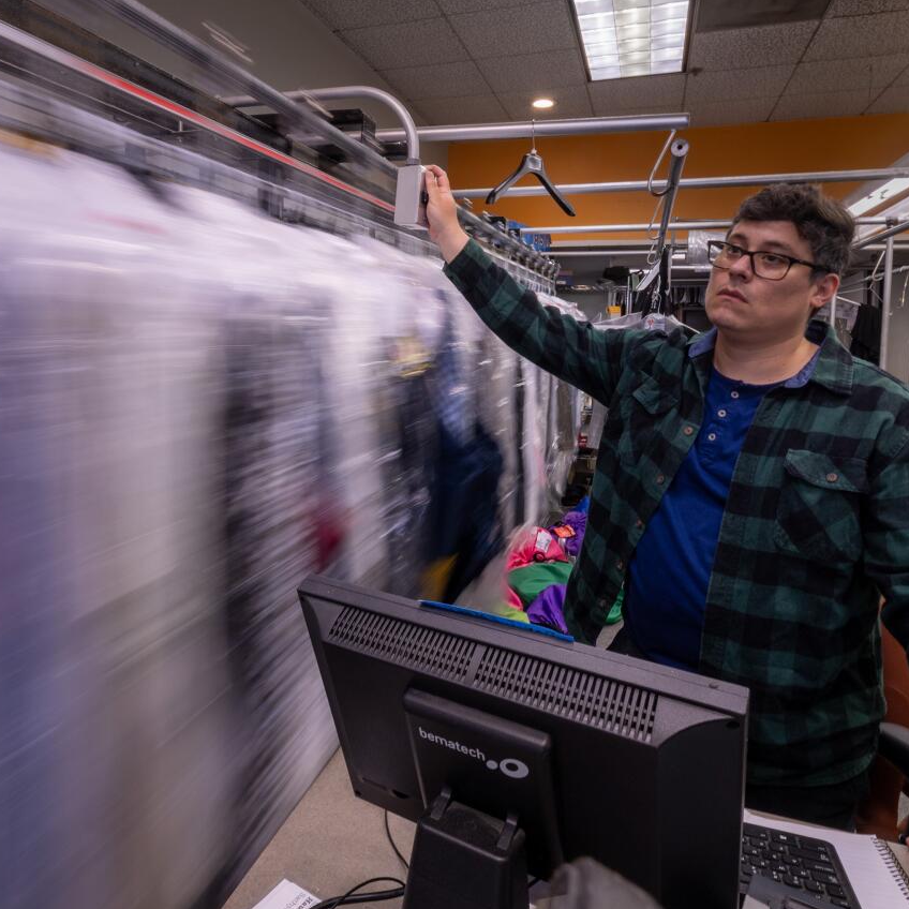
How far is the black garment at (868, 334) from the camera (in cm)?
415.2
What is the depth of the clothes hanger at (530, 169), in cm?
155.8
